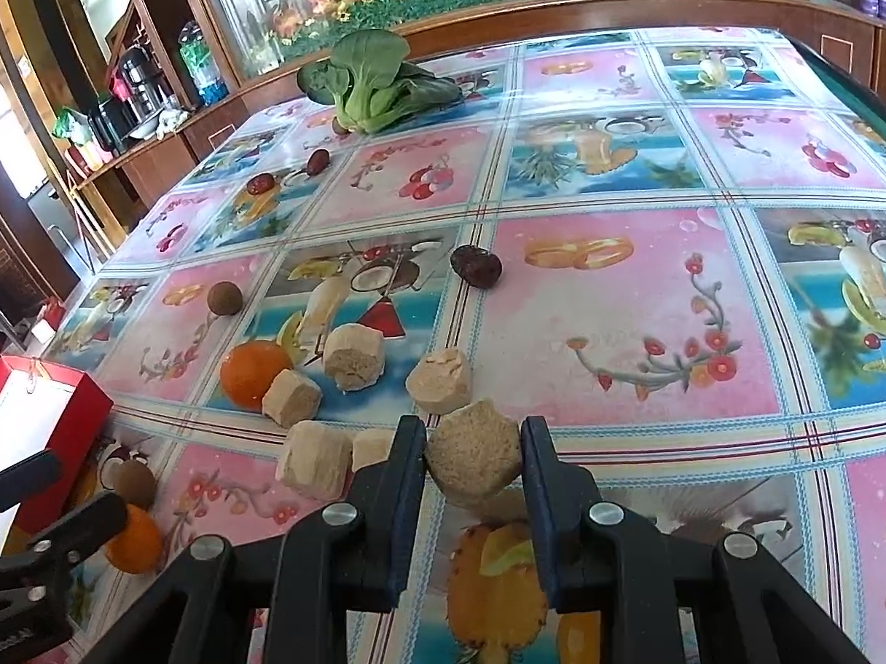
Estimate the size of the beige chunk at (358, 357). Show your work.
Physical size ≈ 2.5 cm
Edge pixels: (323, 357), (384, 357)
Size in pixels = 384 − 323 = 61 px
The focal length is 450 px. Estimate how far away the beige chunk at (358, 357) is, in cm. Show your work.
Depth = focal length × physical size / size in pixels = 450 × 2.5 / 61 = 18.4 cm
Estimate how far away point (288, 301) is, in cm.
24.9
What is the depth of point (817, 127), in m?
0.254
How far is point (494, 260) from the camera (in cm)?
20.6
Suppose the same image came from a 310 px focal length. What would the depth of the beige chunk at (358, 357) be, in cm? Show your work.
Depth = focal length × physical size / size in pixels = 310 × 2.5 / 61 = 12.7 cm
